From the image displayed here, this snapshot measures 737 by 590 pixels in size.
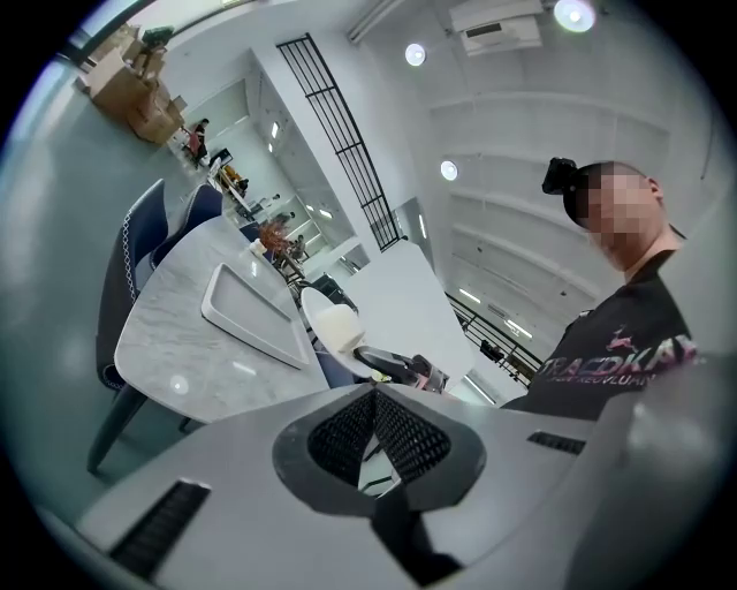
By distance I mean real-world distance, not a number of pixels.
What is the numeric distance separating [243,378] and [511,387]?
474.8 centimetres

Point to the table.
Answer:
(190, 335)

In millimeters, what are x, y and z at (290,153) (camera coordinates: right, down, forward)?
(-2183, -3920, 3692)

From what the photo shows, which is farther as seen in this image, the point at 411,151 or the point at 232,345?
the point at 411,151

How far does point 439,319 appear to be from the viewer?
3.206 metres

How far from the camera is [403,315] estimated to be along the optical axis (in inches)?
137.33

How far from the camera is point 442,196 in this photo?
4741 millimetres

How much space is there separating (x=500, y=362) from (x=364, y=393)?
4883 millimetres

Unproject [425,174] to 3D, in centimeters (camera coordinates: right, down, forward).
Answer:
(156.3, -353.3, 426.6)

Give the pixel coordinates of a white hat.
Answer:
[325,325]

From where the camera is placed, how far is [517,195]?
2.945m

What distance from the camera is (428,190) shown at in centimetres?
454.7

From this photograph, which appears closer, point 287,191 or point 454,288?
point 287,191

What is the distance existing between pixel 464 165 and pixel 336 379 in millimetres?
5249

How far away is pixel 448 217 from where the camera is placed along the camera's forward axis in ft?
17.322

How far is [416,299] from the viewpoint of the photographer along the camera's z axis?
3.610m

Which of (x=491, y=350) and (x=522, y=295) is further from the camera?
(x=522, y=295)

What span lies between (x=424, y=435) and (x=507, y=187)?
505.3 centimetres

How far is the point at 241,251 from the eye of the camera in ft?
2.407
